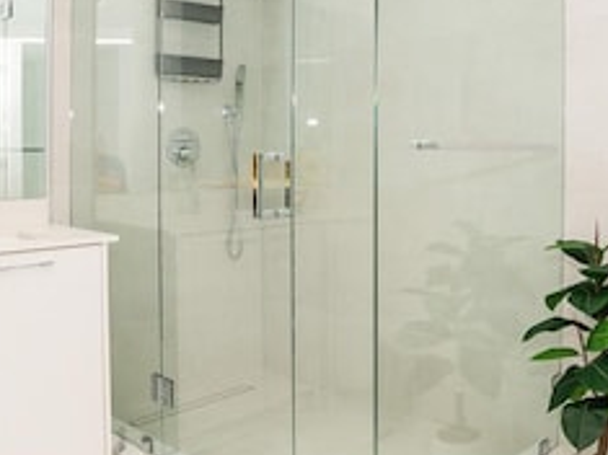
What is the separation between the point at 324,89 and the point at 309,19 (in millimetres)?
207

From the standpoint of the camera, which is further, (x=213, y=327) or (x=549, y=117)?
(x=213, y=327)

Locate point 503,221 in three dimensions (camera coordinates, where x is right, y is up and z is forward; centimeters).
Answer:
(68, 2, 228)

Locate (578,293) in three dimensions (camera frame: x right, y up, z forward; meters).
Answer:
(0.86, -0.21, 2.11)

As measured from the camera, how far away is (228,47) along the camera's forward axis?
2.82 metres

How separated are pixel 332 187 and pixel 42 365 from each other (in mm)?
1152

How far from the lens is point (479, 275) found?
224 centimetres

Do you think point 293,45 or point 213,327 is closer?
point 293,45

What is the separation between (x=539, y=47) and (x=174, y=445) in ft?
6.34

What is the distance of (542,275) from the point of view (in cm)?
247

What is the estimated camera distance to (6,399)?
239 centimetres

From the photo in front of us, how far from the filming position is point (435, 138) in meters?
2.04

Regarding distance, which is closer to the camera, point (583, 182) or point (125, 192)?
point (583, 182)

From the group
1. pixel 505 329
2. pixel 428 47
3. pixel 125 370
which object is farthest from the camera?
pixel 125 370

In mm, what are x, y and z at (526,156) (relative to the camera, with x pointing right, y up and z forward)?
(784, 249, 2350)

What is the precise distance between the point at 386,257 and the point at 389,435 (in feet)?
1.60

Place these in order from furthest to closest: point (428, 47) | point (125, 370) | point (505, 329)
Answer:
1. point (125, 370)
2. point (505, 329)
3. point (428, 47)

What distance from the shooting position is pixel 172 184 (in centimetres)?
288

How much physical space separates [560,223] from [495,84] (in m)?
0.64

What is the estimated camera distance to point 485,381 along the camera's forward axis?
2.29 metres

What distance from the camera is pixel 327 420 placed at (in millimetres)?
2099

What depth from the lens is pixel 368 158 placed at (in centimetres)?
185

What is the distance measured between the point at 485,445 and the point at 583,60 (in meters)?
1.37
